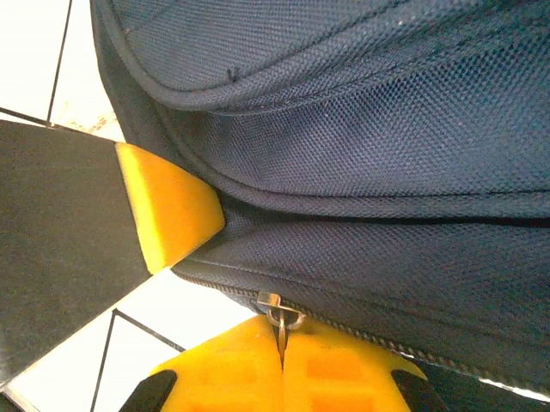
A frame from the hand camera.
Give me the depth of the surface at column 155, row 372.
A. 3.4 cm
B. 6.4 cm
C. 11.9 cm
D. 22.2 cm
B. 6.4 cm
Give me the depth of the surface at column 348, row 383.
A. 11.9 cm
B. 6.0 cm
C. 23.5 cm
B. 6.0 cm
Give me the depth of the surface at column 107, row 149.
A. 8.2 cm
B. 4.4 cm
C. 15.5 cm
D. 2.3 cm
A. 8.2 cm
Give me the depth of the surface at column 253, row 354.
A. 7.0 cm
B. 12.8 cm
A. 7.0 cm
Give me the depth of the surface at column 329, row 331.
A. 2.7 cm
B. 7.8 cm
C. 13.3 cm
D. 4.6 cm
B. 7.8 cm
